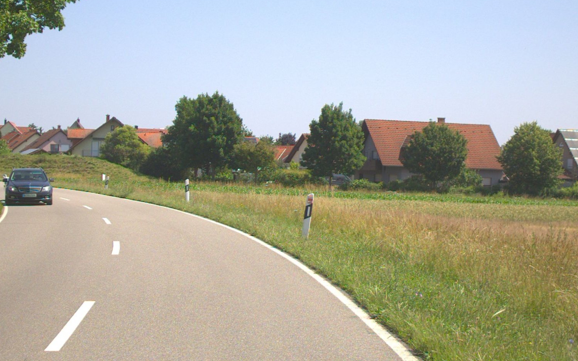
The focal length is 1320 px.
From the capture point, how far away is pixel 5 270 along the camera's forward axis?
1893 cm

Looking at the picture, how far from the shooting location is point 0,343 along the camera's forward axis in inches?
444

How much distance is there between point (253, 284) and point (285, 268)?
2.53 metres

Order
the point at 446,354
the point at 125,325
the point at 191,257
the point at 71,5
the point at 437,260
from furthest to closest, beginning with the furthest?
the point at 71,5 > the point at 191,257 > the point at 437,260 > the point at 125,325 > the point at 446,354

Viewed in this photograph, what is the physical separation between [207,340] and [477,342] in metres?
2.97

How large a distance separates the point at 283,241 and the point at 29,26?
16302 mm

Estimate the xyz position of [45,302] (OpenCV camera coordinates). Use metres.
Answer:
(-2.72, 1.35, 14.63)

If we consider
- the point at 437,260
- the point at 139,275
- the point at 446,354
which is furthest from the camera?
the point at 437,260

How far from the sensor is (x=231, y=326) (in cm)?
1259

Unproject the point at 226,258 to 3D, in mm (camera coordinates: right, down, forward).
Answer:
(-1030, 1271, 21586)

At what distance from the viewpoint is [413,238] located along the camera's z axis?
69.3 feet

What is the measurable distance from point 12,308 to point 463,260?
6.93 meters

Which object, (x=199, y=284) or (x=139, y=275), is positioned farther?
(x=139, y=275)

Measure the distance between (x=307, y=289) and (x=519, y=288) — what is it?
2699mm

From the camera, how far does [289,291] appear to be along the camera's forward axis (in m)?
16.0

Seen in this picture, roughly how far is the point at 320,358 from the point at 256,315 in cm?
304

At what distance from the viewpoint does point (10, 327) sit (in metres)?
12.4

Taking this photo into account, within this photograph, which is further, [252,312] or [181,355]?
[252,312]

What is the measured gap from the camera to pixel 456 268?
61.0 ft

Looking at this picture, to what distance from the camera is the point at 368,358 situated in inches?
414

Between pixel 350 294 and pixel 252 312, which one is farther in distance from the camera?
pixel 350 294

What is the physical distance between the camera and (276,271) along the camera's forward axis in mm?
18960

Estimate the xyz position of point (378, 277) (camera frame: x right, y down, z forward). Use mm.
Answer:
(1095, 1181, 16204)
